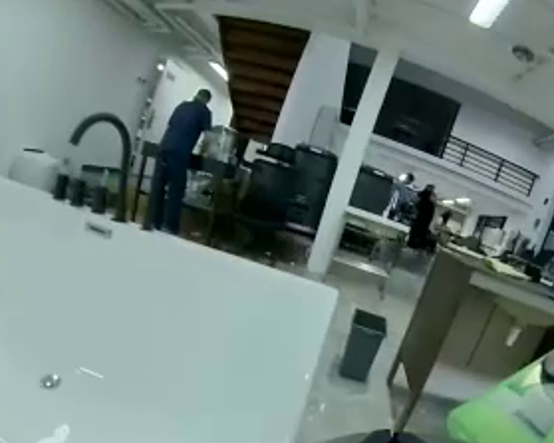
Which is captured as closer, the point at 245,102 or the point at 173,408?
the point at 173,408

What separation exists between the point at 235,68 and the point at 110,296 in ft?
16.276

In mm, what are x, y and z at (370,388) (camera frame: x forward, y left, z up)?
(1300, -426, -834)

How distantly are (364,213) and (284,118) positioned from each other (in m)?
1.618

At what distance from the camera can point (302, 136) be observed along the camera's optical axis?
181.91 inches

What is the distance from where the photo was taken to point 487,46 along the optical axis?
101.75 inches

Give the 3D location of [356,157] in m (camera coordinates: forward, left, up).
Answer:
(3.324, -0.848, 0.731)

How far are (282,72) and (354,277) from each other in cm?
323.1

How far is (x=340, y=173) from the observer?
3.358 meters

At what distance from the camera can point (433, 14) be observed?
2.620 m

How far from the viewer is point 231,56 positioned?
4.676 metres

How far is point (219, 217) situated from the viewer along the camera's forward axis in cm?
352.7

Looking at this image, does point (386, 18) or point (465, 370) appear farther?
point (386, 18)

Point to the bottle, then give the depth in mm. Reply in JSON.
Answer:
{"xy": [531, 420], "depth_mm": 109}

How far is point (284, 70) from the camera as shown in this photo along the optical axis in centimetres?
455.1

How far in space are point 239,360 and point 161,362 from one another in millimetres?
103

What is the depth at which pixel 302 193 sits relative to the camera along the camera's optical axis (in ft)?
12.385

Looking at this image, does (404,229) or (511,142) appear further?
(511,142)
